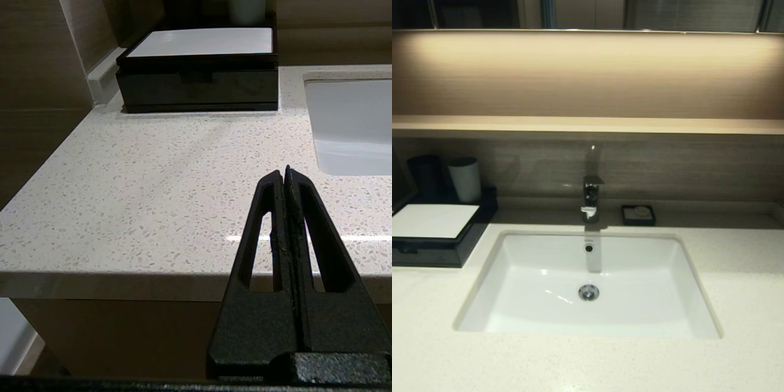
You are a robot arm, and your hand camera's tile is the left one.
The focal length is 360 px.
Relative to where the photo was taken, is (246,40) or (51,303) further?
(246,40)

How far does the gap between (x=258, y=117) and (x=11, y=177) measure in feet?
1.53

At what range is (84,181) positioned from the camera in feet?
1.32

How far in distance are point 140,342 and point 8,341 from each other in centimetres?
28.2

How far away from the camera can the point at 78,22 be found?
19.98 inches

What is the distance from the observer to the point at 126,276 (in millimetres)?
295

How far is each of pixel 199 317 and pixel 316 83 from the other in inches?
17.68

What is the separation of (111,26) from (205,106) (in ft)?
0.81

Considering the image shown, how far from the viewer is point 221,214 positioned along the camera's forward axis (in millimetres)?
328

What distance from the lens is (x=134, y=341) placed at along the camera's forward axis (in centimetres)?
36.8

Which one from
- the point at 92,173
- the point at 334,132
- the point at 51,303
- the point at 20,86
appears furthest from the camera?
the point at 334,132

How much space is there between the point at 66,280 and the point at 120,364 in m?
0.16

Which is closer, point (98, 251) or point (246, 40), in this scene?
point (98, 251)

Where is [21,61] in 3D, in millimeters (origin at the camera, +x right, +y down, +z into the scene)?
(-237, -186, 534)

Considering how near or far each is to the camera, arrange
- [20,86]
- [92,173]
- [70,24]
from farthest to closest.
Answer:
[20,86] → [70,24] → [92,173]

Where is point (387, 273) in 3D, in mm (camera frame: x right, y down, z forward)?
(145, 59, 247)

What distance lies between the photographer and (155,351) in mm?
377

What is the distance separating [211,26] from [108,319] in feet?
1.57

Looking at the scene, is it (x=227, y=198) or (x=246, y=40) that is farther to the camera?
(x=246, y=40)

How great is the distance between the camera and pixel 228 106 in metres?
0.49

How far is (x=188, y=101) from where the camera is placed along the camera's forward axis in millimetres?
492

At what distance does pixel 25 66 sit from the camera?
0.54 meters

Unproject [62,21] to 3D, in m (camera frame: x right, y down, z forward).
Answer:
(-0.166, -0.223, 0.484)
